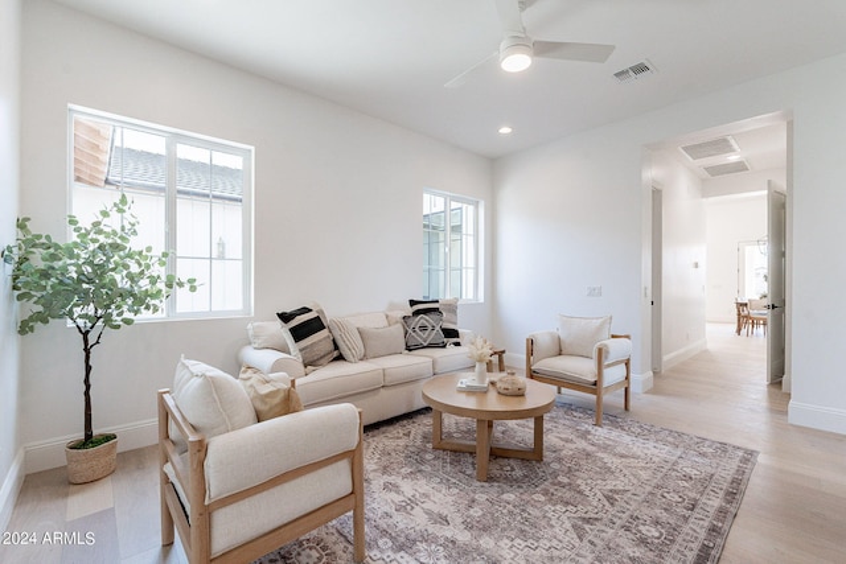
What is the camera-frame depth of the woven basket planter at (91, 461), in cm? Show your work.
Edges: (66, 460), (117, 460)
Actual size parallel to the image plane ≈ 31.1 cm
Size in the image = 117 - 66 = 51 px
Focal length ≈ 370 px
Depth = focal length · actual size / size in the image = 370 · 31.1 / 51 = 225.6 cm
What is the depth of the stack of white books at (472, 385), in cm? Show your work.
Edges: (456, 384), (488, 385)
Actual size parallel to the image plane ≈ 22.3 cm
Size in the image = √((488 - 456)² + (385 - 384)²) = 32 px
Depth = focal length · actual size / size in the image = 370 · 22.3 / 32 = 257.8 cm
